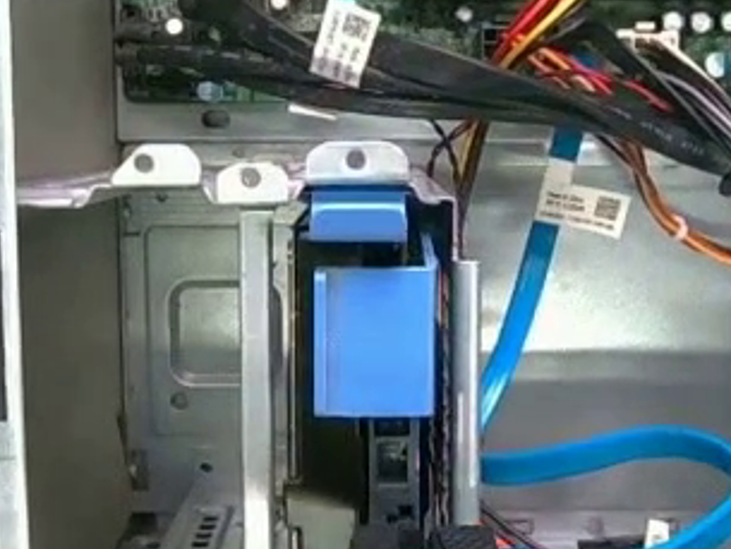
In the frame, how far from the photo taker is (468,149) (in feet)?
0.83

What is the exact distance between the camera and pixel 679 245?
32.1 centimetres

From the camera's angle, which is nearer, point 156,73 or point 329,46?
point 329,46

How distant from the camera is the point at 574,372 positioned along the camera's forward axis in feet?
1.08

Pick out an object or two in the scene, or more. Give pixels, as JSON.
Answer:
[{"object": "blue flat disk wire", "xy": [626, 449]}]

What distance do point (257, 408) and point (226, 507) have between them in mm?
167

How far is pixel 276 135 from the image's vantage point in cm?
31.0

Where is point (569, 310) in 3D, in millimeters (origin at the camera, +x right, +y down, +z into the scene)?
(69, 12, 325)

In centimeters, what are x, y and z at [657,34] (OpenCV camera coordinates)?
(8.5, -6.9, 27.1)

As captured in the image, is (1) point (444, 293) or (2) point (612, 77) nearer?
(1) point (444, 293)

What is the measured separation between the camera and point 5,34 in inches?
5.88

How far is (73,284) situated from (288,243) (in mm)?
113

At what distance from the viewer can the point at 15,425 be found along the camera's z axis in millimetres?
159

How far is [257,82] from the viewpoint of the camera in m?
0.24

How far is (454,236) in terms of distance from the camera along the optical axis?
17.5cm

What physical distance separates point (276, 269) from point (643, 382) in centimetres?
19.7

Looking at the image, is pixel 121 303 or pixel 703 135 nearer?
pixel 703 135

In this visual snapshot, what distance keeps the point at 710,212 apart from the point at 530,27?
0.12 m
